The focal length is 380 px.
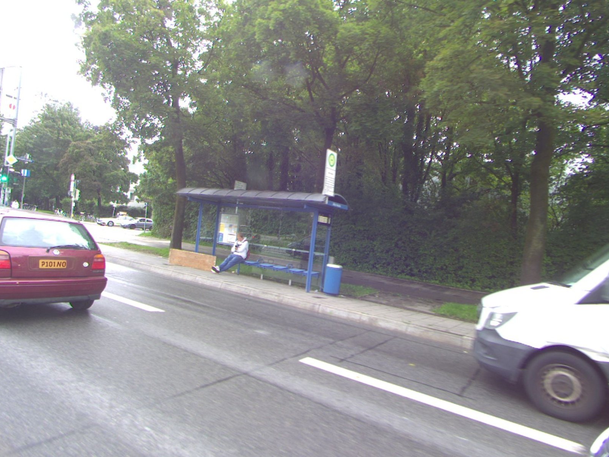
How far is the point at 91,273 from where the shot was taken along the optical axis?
523 centimetres

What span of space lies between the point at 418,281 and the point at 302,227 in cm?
664

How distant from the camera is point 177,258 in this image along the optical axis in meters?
13.1

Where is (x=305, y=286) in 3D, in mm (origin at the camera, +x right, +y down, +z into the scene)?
(54, 1765, 11813)

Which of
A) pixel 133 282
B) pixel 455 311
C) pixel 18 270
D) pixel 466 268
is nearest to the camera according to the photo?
pixel 18 270

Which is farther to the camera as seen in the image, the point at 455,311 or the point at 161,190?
the point at 161,190

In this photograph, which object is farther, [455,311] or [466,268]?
[466,268]

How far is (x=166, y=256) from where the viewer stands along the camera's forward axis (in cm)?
1570

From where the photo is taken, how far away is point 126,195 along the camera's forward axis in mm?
57776

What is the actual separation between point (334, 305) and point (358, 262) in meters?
9.67

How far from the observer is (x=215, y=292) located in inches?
361

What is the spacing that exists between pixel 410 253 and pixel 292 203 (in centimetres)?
713

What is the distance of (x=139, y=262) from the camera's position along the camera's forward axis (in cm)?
1193

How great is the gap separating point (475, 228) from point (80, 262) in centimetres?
1416

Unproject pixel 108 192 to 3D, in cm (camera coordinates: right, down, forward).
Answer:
(-2766, -490, 5418)

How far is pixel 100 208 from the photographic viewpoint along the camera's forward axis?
5640 cm

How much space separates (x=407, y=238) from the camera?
1649 centimetres

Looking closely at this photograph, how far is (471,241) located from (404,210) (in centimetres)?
444

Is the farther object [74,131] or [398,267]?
[74,131]

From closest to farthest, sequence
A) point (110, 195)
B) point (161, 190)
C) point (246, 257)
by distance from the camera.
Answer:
1. point (246, 257)
2. point (161, 190)
3. point (110, 195)

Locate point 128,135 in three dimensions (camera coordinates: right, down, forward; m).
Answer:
(-7.57, -3.85, 16.56)

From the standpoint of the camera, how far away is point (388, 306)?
9.70 meters

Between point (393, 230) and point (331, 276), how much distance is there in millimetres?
7506
